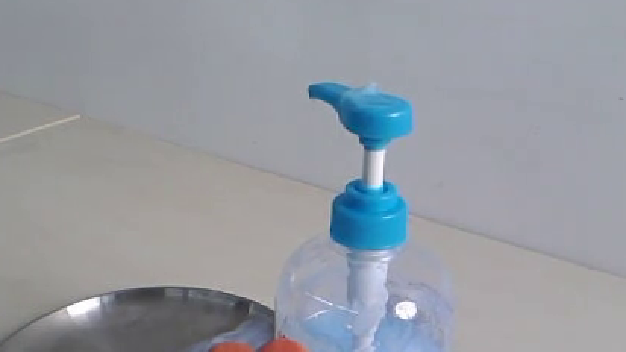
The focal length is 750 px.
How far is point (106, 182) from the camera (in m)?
0.904
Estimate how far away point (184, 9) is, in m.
0.905
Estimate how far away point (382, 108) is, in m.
0.322
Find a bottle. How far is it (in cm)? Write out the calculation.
Position in the image: (364, 296)
Endpoints: (280, 287), (449, 296)
Size in the image = sqrt((449 - 280)**2 + (296 - 287)**2) = 169 px
Physical size ~ 8.4 cm
Depth = focal length * physical size / size in the image = 750 * 8.4 / 169 = 37.3 cm
